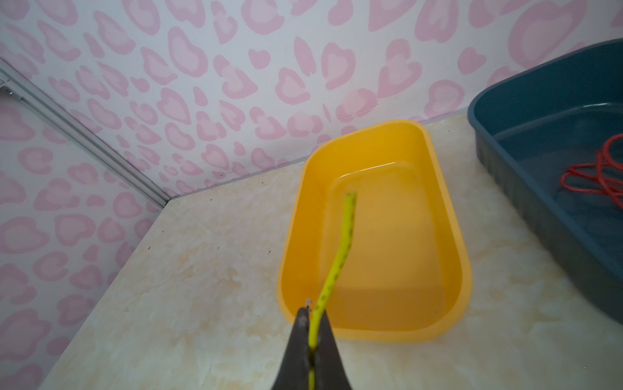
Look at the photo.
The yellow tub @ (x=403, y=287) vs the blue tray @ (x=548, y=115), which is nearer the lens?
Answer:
the yellow tub
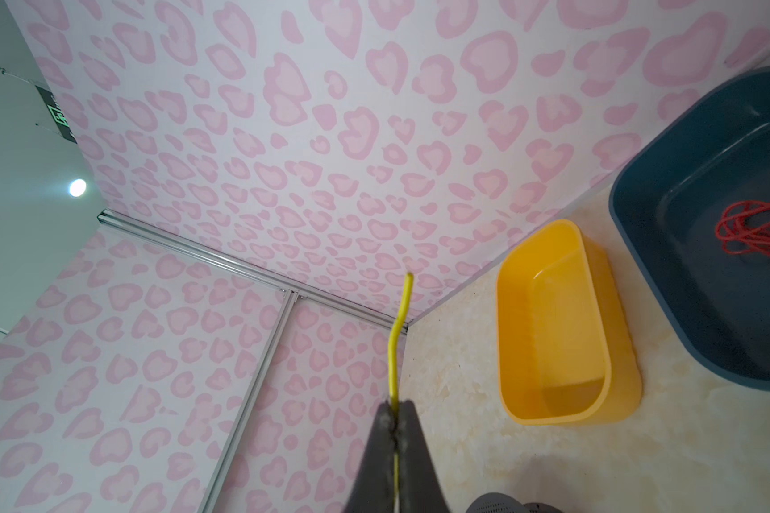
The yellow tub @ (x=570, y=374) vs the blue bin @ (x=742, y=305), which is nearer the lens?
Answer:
the blue bin
